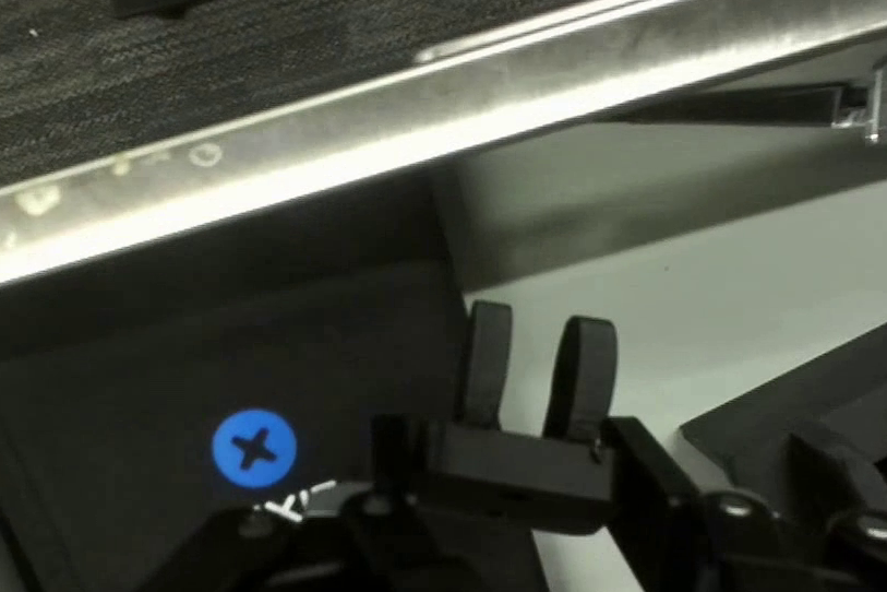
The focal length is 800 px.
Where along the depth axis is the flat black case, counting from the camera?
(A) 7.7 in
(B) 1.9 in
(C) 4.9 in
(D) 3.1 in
A
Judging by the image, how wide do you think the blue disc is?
0.8 in.
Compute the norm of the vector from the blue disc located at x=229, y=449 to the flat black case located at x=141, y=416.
0.9 in.
